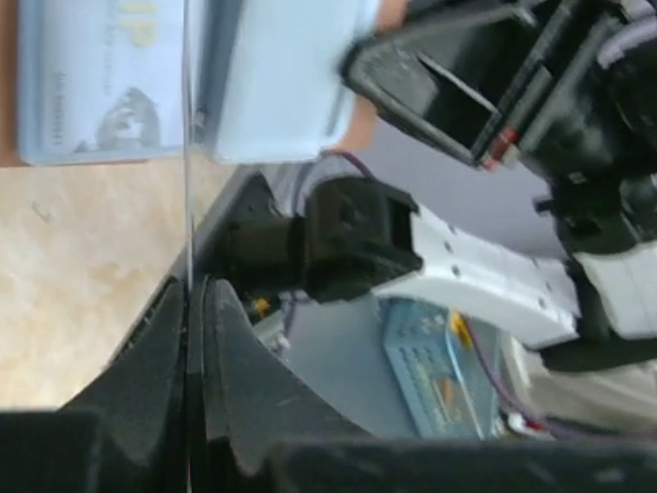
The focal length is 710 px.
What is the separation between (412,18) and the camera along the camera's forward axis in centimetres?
29.0

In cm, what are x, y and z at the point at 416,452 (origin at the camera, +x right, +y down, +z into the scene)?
(0.4, 1.0, 3.6)

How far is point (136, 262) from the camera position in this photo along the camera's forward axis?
476 millimetres

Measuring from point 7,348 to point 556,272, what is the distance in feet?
1.50

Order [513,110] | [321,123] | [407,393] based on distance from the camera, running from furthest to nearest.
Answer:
1. [407,393]
2. [513,110]
3. [321,123]

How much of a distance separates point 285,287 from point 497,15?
0.32 m

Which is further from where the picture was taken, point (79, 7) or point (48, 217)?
point (48, 217)

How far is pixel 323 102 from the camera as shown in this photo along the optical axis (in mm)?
267

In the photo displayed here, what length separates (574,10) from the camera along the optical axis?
1.041 ft

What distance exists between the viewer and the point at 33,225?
0.39m

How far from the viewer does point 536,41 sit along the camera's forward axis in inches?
12.12

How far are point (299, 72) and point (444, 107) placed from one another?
0.08m

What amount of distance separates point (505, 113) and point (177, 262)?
28.6cm

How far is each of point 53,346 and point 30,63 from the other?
0.24m

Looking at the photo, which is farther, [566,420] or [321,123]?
[566,420]

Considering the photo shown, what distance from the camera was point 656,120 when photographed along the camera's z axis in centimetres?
36.5

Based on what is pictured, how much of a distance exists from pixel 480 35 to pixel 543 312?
352mm

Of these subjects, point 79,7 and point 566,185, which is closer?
point 79,7

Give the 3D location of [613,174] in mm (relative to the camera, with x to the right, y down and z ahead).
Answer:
(151, -40, 414)

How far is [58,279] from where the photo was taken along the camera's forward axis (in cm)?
40.1

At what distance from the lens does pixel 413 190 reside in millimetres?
883

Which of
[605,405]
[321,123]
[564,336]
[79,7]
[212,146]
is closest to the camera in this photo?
[79,7]

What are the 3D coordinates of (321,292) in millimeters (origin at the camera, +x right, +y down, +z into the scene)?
(-7, 33, 532)
